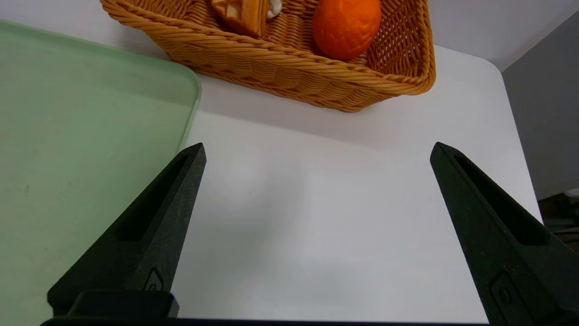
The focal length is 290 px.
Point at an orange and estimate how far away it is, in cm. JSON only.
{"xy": [346, 18], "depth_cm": 30.0}
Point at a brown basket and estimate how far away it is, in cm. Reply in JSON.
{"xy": [280, 66], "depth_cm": 24.5}
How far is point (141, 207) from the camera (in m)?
0.083
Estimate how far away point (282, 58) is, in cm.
23.9
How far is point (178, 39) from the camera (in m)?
0.231
